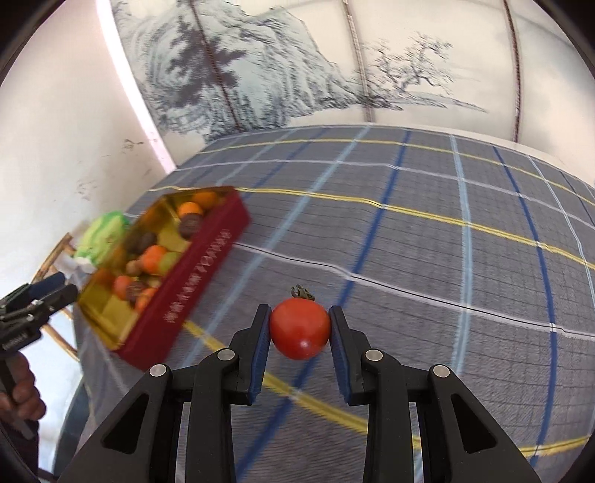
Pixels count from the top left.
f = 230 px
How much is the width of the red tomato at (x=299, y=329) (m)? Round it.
Roughly 0.03 meters.

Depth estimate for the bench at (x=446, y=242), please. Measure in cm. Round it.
That's 20 centimeters.

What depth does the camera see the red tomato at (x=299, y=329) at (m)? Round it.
It's 0.10 meters away.

